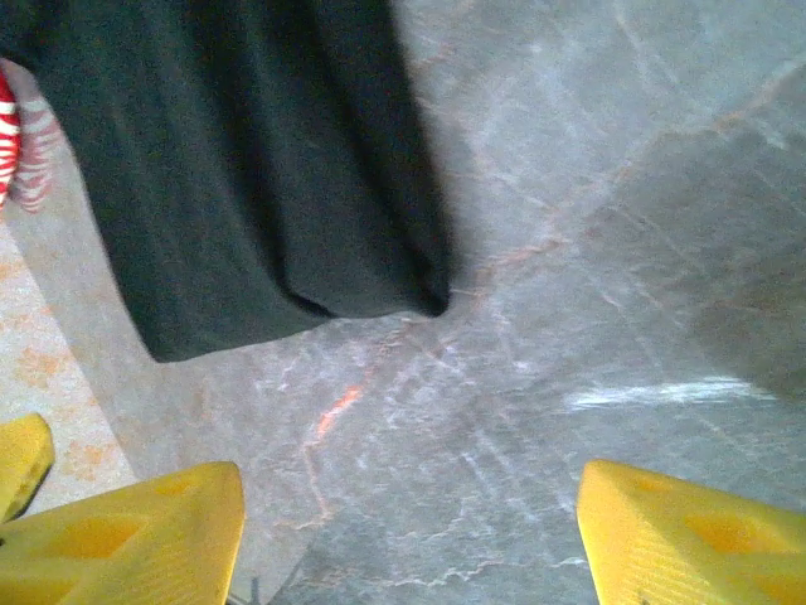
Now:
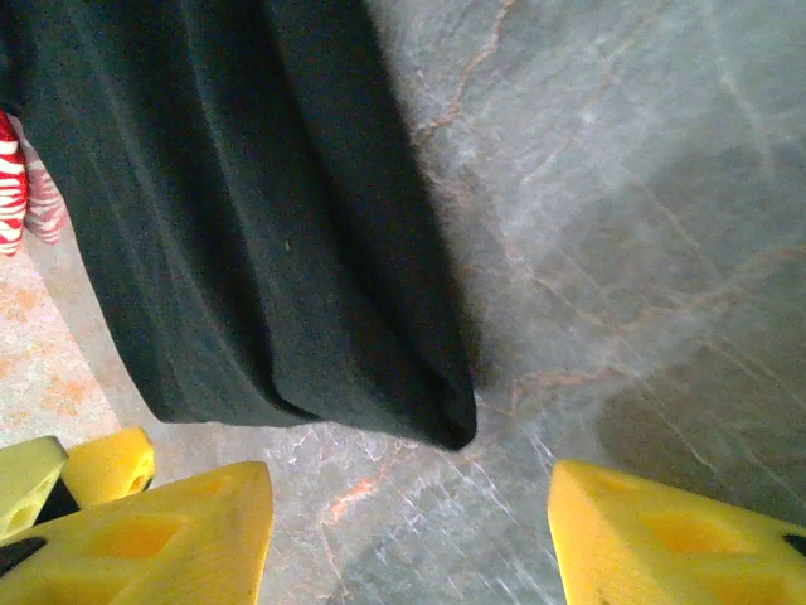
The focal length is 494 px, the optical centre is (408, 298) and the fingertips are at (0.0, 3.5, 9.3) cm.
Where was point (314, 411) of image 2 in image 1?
[322, 302]
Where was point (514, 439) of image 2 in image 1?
[479, 316]
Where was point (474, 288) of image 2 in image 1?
[452, 190]
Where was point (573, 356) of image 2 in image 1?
[524, 234]
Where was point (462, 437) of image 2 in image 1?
[438, 306]
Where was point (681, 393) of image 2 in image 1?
[597, 250]
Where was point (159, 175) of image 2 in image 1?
[199, 103]
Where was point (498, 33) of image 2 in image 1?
out of view
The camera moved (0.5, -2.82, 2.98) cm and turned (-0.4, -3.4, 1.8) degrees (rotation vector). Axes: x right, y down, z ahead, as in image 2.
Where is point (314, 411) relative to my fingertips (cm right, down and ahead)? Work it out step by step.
In image 1: (322, 302)
Lens distortion: small
Without the rotation = (322, 302) rotated by (0.4, 3.4, -1.8) degrees = (352, 301)
Parallax in y = 301 - 411 = -110 px
Pixels from centre = 301 - 298 = 3 px
Depth = (focal length × move down - pixels from centre × move ahead) / parallax = (494 × (-2.82) - 3 × 2.98) / (-110) = (-1393.08 - 8.94) / (-110) = -1402.02 / (-110) = 12.7 cm
Right of the camera = (x - centre x) × depth / focal length = (314 - 408) × 12.7 / 494 = -2.4 cm
Down from the camera = (y - centre y) × depth / focal length = (411 - 298) × 12.7 / 494 = 2.9 cm
From the fingertips = (right, down, depth) - fingertips = (-2.4, 2.9, 12.7) - (0.0, 3.5, 9.3) = (-2.4, -0.6, 3.4) cm
Is that point where the fingertips would close? no
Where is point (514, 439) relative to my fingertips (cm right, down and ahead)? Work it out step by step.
In image 1: (479, 316)
Lens distortion: small
Without the rotation = (479, 316) rotated by (0.4, 3.4, -1.8) degrees = (510, 310)
Parallax in y = 310 - 439 = -129 px
Pixels from centre = 310 - 298 = 12 px
Depth = (focal length × move down - pixels from centre × move ahead) / parallax = (494 × (-2.82) - 12 × 2.98) / (-129) = (-1393.08 - 35.76) / (-129) = -1428.84 / (-129) = 11.1 cm
Right of the camera = (x - centre x) × depth / focal length = (514 - 408) × 11.1 / 494 = 2.4 cm
Down from the camera = (y - centre y) × depth / focal length = (439 - 298) × 11.1 / 494 = 3.2 cm
From the fingertips = (right, down, depth) - fingertips = (2.4, 3.2, 11.1) - (0.0, 3.5, 9.3) = (2.4, -0.3, 1.8) cm
Is that point where the fingertips would close? no
